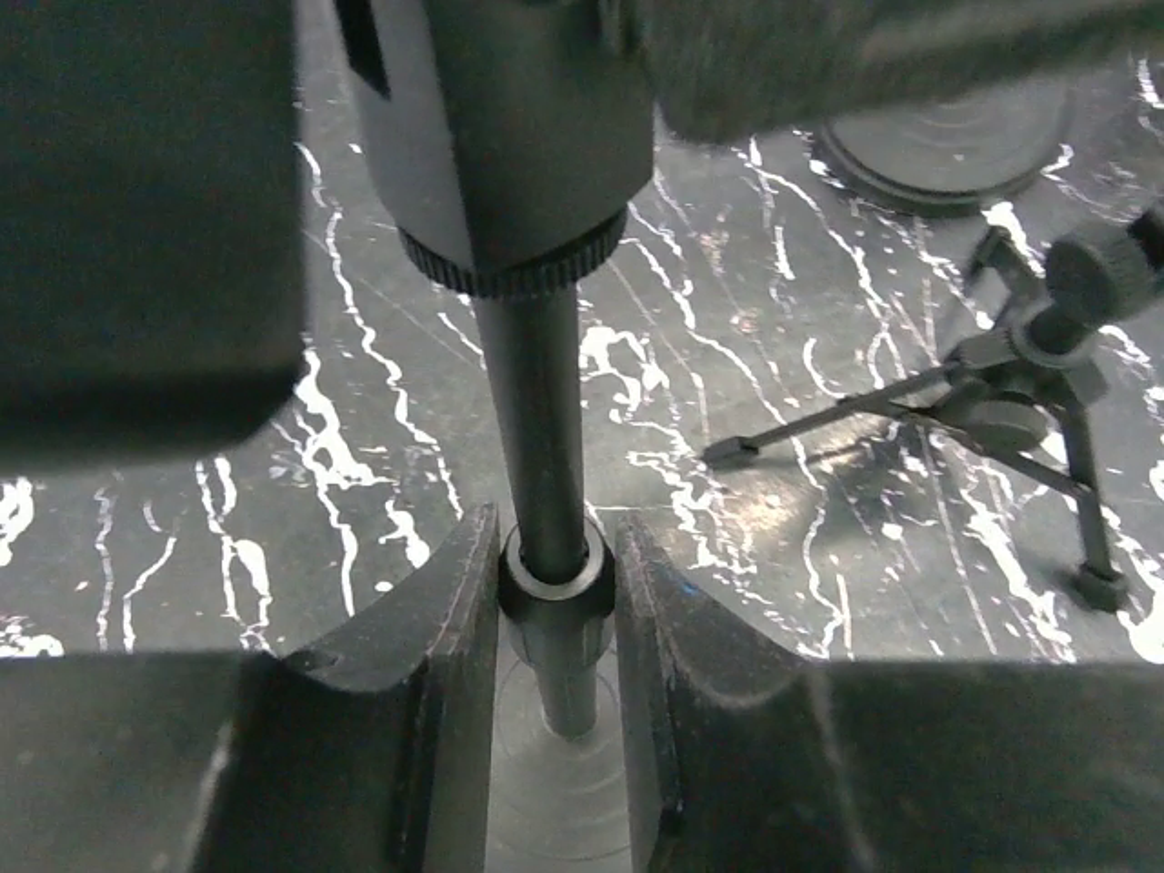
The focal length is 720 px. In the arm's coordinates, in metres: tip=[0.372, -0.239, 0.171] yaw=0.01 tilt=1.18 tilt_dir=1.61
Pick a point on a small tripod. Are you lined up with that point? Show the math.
Small tripod: at (1024, 373)
Where the gripper would land if lowered straight down: (559, 529)
Error right in the picture ≈ 0.133 m
Error up in the picture ≈ 0.055 m
Picture right, in the arm's axes = (cos(yaw), sin(yaw)) = (cos(0.01), sin(0.01)) = (1.000, 0.010)
Picture up, in the arm's axes = (-sin(yaw), cos(yaw)) = (-0.010, 1.000)
Move = error right · picture right + error up · picture up = 0.133 · (1.000, 0.010) + 0.055 · (-0.010, 1.000) = (0.132, 0.056) m
Goal = tip + move = (0.372, -0.239) + (0.132, 0.056) = (0.504, -0.183) m
Length of the move = √(0.132² + 0.056²) = 0.143 m
Lined up (within 0.02 m)? 0.143 ≥ 0.02, so no
